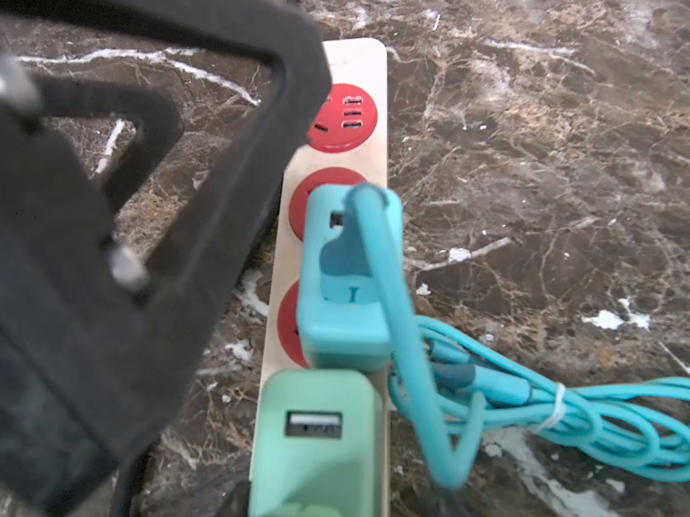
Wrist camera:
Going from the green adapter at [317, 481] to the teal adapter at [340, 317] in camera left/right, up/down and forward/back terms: 0.5 centimetres right, 2.9 centimetres up and 1.3 centimetres forward.
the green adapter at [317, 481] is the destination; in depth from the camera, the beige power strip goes closer
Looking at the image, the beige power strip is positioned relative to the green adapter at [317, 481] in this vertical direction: up.
